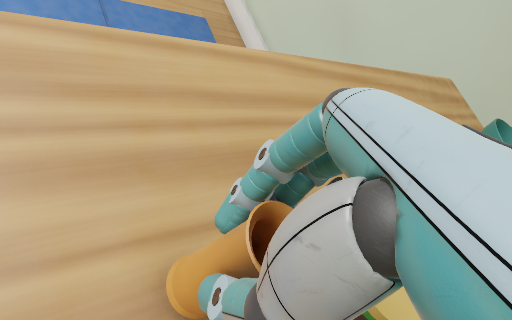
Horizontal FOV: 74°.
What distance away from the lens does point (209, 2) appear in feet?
5.791

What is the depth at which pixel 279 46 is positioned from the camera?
1.618 metres

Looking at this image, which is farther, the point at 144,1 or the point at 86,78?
the point at 144,1

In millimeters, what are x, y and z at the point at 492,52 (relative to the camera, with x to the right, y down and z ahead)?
(695, -316, 1000)

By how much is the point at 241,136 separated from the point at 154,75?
0.110m

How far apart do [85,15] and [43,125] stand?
1.199 meters

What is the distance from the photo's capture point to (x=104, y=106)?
0.296 m

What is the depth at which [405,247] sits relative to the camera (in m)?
0.074

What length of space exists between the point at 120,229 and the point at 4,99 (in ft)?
0.421

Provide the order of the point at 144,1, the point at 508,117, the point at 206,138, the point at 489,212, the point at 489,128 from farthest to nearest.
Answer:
1. the point at 144,1
2. the point at 508,117
3. the point at 489,128
4. the point at 206,138
5. the point at 489,212

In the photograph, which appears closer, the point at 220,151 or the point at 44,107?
the point at 44,107

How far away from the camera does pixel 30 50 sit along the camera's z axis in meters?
0.282

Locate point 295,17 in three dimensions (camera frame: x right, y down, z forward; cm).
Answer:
(17.7, -63.9, 152.9)

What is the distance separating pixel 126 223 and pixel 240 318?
160 millimetres

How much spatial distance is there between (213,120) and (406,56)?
105.0cm

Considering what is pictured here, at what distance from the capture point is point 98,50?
1.052 feet

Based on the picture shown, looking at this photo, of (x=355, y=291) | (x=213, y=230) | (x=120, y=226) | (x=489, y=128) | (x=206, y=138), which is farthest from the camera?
(x=489, y=128)

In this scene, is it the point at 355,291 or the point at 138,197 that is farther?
the point at 138,197

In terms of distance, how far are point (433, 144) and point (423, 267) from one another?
31mm

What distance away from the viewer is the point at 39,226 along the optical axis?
0.226 metres

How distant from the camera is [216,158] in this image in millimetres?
340

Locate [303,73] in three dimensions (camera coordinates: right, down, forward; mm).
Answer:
(72, -131, 515)

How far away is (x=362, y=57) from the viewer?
1308 millimetres
